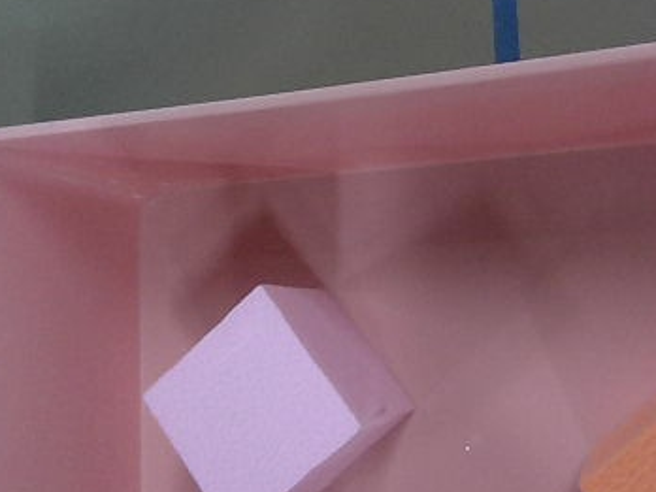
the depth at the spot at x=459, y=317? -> The spot at x=459, y=317 sits about 349 millimetres away.
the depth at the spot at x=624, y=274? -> The spot at x=624, y=274 sits about 326 millimetres away.
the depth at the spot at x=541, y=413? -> The spot at x=541, y=413 sits about 336 millimetres away.
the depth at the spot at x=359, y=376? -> The spot at x=359, y=376 sits about 331 millimetres away.
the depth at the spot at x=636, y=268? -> The spot at x=636, y=268 sits about 325 millimetres away.
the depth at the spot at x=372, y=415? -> The spot at x=372, y=415 sits about 313 millimetres away.
